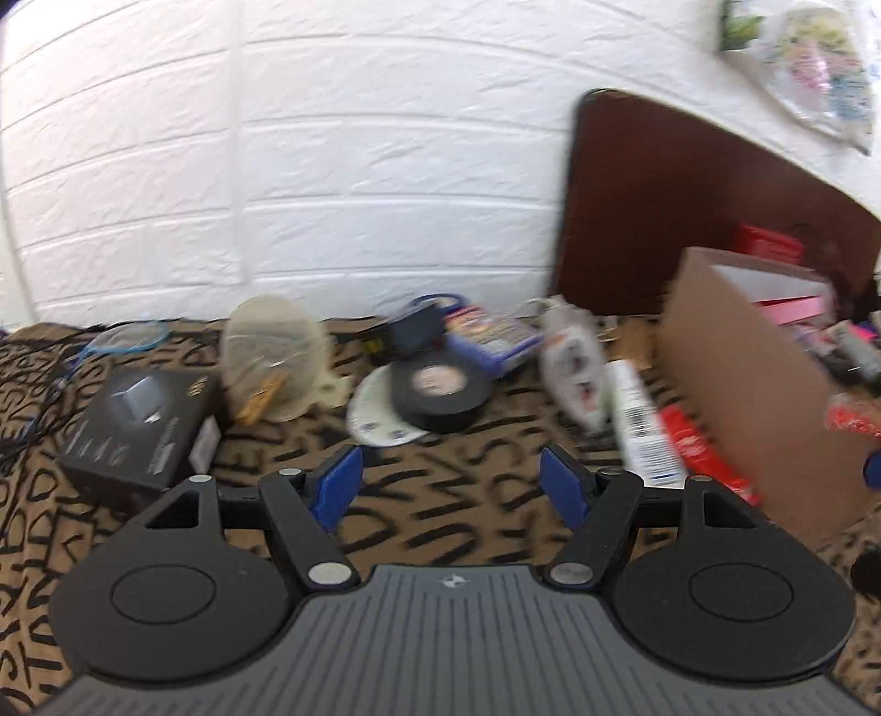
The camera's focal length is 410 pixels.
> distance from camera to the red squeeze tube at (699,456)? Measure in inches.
9.5 inches.
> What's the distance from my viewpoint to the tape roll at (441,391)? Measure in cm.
26.1 centimeters.
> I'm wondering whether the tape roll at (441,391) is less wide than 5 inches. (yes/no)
Yes.
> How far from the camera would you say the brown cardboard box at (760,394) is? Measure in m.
0.241 meters.
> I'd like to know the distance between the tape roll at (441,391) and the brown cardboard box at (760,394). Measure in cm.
23.5 centimeters.
